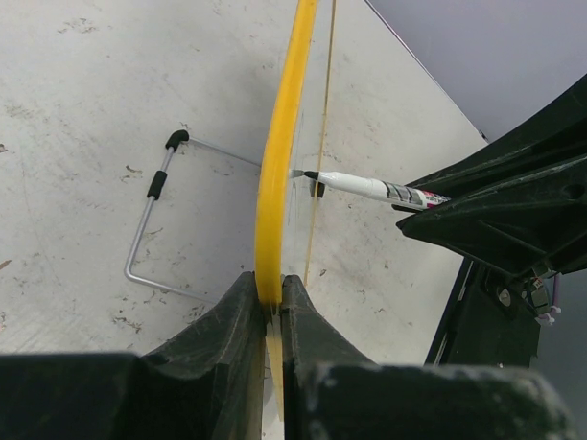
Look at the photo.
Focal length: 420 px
**Question:** Compared with the jaws, is the marker located at 374,189 on the left or the right?
**Answer:** Right

**Question:** if the hand moves 4 centimetres straight ahead, does it still fall short of the marker located at 374,189
**Answer:** Yes

